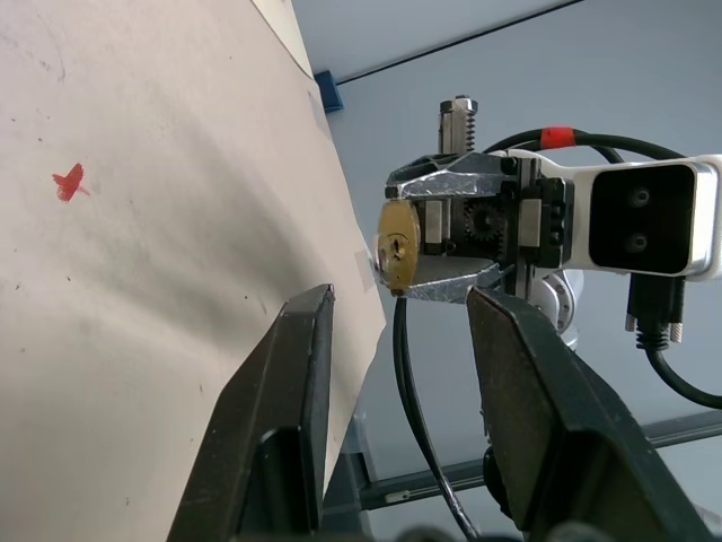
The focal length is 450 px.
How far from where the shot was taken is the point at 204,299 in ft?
0.61

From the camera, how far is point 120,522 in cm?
11.3

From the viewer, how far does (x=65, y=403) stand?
10.8cm

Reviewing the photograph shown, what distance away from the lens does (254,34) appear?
1.348 feet

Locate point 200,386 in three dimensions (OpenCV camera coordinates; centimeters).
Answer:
(-5.9, 4.2, 16.4)

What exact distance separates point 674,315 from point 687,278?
0.02 meters

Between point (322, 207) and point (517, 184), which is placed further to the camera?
point (322, 207)

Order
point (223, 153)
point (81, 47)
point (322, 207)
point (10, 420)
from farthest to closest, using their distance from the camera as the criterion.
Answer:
point (322, 207) → point (223, 153) → point (81, 47) → point (10, 420)

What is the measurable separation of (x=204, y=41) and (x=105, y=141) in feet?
0.52

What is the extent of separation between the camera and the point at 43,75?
0.435 feet

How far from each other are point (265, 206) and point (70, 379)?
20.1cm

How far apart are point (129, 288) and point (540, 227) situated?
6.05 inches

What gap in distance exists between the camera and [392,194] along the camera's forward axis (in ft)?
0.43

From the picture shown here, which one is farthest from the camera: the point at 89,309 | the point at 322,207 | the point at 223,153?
the point at 322,207

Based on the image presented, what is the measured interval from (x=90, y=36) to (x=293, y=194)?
22.4 cm

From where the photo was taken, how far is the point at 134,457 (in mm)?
124

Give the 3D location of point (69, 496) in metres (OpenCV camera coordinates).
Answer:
(-0.068, 0.052, 0.102)

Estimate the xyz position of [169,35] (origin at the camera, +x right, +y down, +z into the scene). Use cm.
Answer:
(-9.8, -12.2, 22.6)

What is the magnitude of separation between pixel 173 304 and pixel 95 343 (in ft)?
0.14

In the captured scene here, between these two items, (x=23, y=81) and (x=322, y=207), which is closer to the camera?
(x=23, y=81)

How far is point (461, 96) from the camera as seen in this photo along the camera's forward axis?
7.48 inches

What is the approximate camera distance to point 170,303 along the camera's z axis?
0.528 ft
